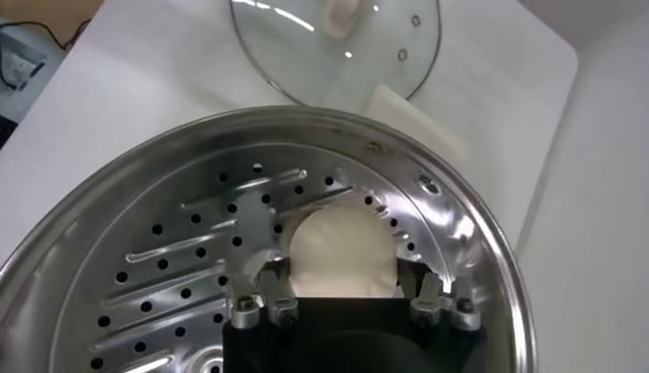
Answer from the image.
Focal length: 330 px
Identify whichever of the spot at pixel column 611, row 58 and the baozi at pixel column 340, row 253 lies farther from the camera. Format: JSON
=> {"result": "spot at pixel column 611, row 58"}
Is it the spot at pixel column 334, row 262 or the spot at pixel column 533, row 104 that's farther from the camera? Format: JSON
=> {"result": "spot at pixel column 533, row 104"}
quick check: the spot at pixel column 202, row 78 or the spot at pixel column 307, row 339 closer to cam? Format: JSON
=> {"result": "spot at pixel column 307, row 339"}
distance from camera to the spot at pixel column 45, row 285? Use millimeters. Format: JSON
=> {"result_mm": 169}
Depth estimate for the spot at pixel column 67, row 109, please. Use millimeters. Format: JSON
=> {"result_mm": 333}
How far do you reckon the spot at pixel column 45, row 285 is from the spot at pixel column 334, row 262? Use millimeters. Format: JSON
=> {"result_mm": 156}
